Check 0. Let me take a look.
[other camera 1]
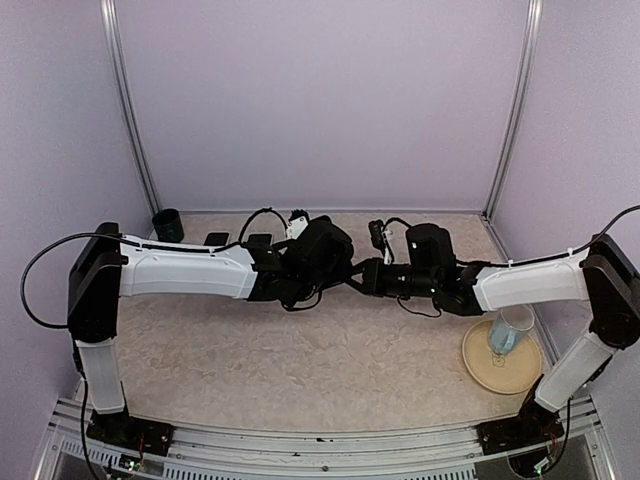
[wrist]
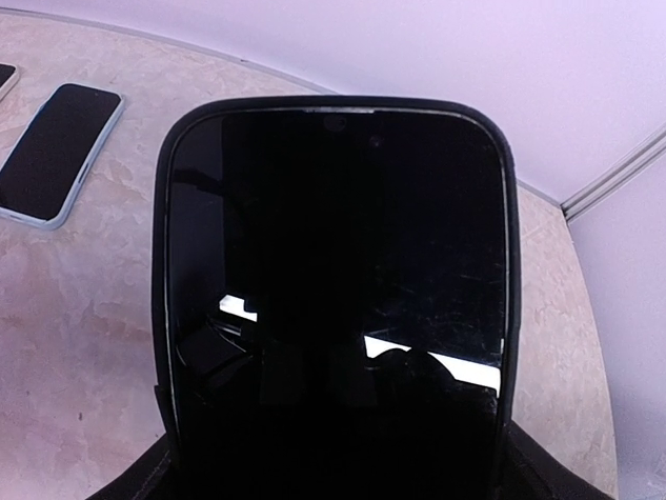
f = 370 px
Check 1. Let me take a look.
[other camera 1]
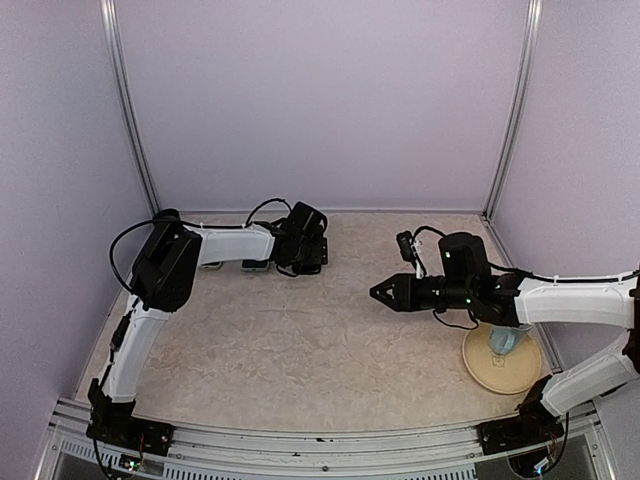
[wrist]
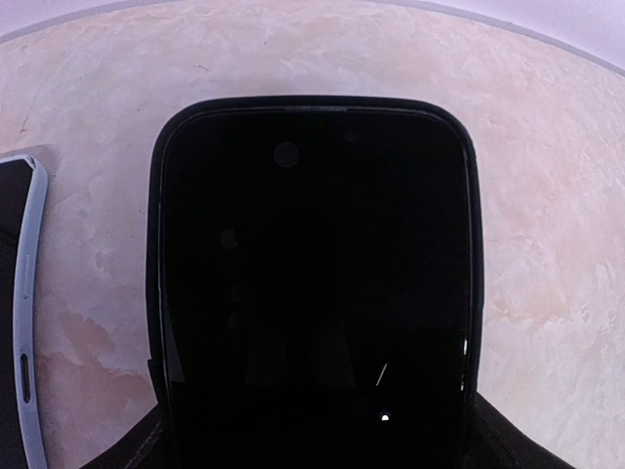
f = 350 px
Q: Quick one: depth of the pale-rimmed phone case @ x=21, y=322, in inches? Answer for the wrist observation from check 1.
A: About 3.8 inches.
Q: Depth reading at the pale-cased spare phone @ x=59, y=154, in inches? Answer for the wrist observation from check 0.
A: About 9.2 inches.
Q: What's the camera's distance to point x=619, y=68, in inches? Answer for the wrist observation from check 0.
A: About 15.0 inches.
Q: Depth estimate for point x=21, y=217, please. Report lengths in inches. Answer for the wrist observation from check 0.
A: About 7.9 inches.
